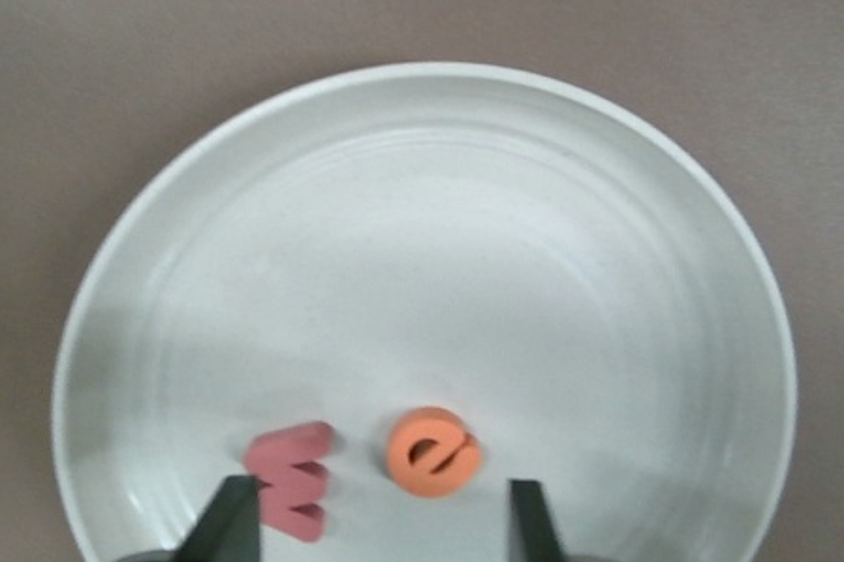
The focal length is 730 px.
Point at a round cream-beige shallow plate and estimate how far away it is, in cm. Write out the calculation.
Location: (581, 175)
Edge pixels: (74, 532), (750, 231)
Apparent span = sqrt((750 - 74)^2 + (532 - 231)^2) = 740 px
Physical span: about 19.2 cm
Depth = focal length * physical span / apparent span = 730 * 19.2 / 740 = 18.9 cm
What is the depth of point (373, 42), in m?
0.196
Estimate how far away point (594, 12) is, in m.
0.199
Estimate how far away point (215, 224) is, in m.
0.189
